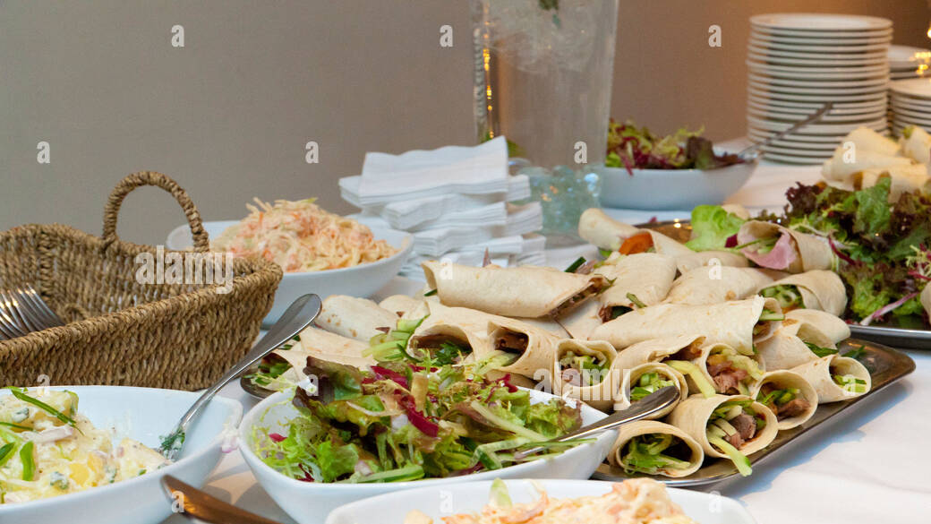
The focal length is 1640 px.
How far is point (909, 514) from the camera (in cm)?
109.9
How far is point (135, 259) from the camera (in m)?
1.38
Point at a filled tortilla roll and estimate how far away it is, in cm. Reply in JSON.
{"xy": [696, 322], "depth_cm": 124.5}
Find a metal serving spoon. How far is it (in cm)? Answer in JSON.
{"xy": [248, 519], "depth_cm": 89.0}
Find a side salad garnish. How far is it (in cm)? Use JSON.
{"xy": [412, 423], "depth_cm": 103.5}
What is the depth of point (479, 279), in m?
1.33
